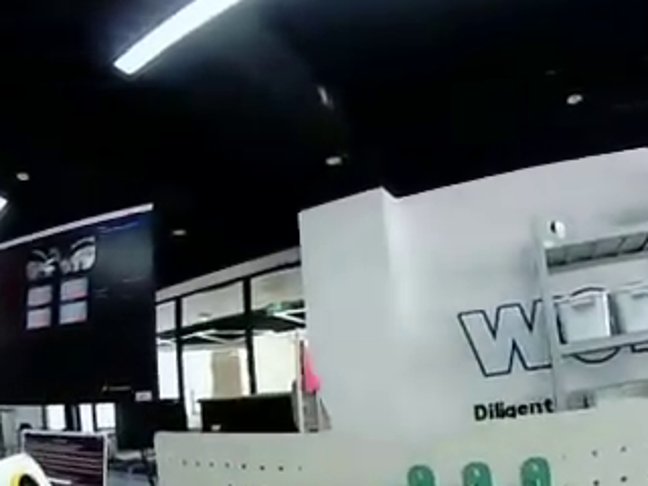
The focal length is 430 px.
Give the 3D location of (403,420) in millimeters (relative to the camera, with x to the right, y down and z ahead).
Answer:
(508, 1115, 2518)

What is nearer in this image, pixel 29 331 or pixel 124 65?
pixel 29 331

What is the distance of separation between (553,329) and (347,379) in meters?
1.45

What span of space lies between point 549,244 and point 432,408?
1394 mm

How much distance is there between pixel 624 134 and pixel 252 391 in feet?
13.19

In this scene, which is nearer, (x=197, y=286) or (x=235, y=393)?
(x=235, y=393)

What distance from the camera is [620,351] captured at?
2.20 m

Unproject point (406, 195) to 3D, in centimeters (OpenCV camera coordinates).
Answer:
(63.6, -38.3, 332.1)

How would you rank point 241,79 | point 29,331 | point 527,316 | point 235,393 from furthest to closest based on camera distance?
point 235,393, point 527,316, point 241,79, point 29,331

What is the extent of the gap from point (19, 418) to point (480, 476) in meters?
5.03

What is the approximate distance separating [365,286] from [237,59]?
1.71 meters

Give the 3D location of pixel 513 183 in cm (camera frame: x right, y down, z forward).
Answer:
(135.0, -47.3, 288.0)

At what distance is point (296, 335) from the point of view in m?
3.99

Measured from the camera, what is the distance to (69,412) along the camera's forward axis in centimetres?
75.9

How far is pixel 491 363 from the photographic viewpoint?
2.62 m

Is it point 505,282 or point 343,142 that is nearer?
point 505,282

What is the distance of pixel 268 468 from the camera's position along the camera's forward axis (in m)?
0.41

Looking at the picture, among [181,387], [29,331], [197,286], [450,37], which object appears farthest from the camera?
[197,286]

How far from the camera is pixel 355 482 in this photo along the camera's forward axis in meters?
0.36

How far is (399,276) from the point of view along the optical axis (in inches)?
115.45

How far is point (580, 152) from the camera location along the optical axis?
265.6cm

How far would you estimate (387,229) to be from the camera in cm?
300.5

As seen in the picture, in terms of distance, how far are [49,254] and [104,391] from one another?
1.002 ft
